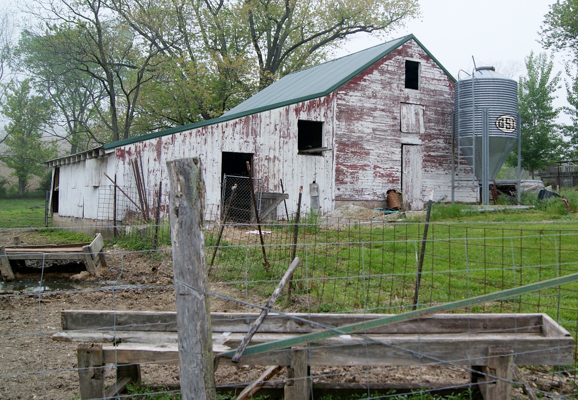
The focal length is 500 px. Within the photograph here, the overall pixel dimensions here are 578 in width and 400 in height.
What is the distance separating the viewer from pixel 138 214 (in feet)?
44.5

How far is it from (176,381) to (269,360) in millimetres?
1282

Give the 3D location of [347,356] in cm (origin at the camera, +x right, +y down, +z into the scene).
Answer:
(46, 122, 393)

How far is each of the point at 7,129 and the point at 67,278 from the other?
122 ft

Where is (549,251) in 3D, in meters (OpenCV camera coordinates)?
(4.53, 0.89, 8.73)

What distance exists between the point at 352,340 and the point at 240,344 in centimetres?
119

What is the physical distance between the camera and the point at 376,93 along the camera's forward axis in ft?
57.4

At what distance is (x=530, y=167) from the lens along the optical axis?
29609 mm

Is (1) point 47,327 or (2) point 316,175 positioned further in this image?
(2) point 316,175

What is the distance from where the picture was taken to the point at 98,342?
4.31 m

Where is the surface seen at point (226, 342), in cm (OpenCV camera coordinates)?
(-49, 111, 391)

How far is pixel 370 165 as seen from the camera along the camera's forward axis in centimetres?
1733

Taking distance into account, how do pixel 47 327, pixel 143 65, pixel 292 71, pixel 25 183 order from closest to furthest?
1. pixel 47 327
2. pixel 143 65
3. pixel 292 71
4. pixel 25 183

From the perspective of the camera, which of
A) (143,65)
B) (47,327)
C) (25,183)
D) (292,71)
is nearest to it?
(47,327)

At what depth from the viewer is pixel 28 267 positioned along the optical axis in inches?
403

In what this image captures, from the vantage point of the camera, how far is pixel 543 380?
176 inches

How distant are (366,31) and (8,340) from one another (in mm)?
33567

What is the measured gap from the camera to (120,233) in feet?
44.1

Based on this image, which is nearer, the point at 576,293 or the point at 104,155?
the point at 576,293

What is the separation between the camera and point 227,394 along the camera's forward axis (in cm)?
446

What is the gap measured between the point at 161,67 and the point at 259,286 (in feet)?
82.3

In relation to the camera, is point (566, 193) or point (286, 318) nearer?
point (286, 318)

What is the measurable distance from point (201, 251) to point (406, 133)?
1599 cm
